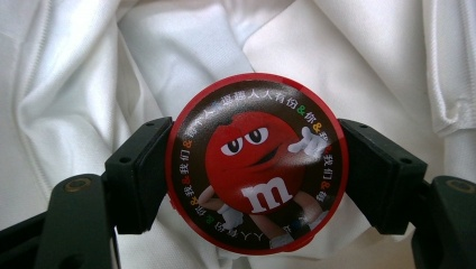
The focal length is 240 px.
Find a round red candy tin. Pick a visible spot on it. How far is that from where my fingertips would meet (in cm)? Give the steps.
Where the fingertips would meet: pixel (259, 138), depth ≈ 11.2 cm
Round red candy tin: pixel (256, 165), depth ≈ 7.3 cm
Ahead = object depth - fingertip depth = 7.3 - 11.2 = -3.9 cm
Right of the fingertips ≈ -0.4 cm
Down from the fingertips ≈ 0.7 cm
Total distance = √(ahead² + right² + down²) = √((-3.9)² + (-0.4)² + 0.7²) = 4.0 cm
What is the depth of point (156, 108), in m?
0.167
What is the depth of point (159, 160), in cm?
8.1
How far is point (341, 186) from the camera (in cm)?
7.4
